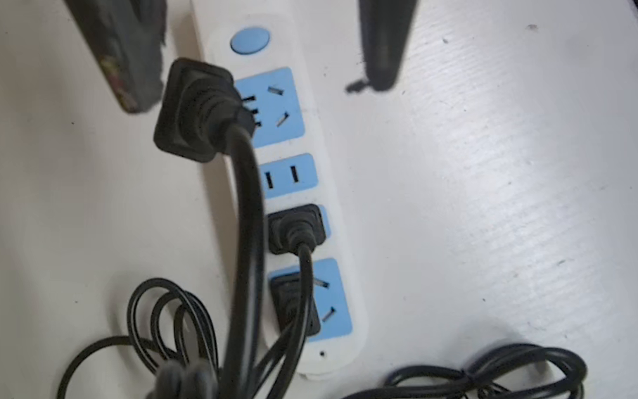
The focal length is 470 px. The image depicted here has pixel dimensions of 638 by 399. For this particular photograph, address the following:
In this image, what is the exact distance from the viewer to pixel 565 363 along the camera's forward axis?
0.855 ft

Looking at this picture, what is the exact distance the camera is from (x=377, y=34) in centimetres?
8.0

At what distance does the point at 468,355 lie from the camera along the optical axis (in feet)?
0.897

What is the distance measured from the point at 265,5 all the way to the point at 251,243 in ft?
0.560

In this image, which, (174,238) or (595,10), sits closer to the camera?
(174,238)

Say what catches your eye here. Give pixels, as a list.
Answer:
- thin black cord [250,244]

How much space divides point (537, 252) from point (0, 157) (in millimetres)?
295

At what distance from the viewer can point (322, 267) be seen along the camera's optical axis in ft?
0.774

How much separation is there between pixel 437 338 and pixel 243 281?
0.198 metres

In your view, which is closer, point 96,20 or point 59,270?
point 96,20

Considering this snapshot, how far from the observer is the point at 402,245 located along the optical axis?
27.0 centimetres

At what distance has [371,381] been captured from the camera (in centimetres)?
26.8

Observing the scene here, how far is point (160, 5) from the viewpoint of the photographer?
0.080m

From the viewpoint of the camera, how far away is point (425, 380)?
270mm

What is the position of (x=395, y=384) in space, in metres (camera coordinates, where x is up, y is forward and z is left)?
(-0.086, 0.265, -0.034)

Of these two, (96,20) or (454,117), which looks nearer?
(96,20)

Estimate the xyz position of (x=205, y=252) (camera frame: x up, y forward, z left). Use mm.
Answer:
(-27, 256, 63)

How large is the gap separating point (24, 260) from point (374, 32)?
246 mm
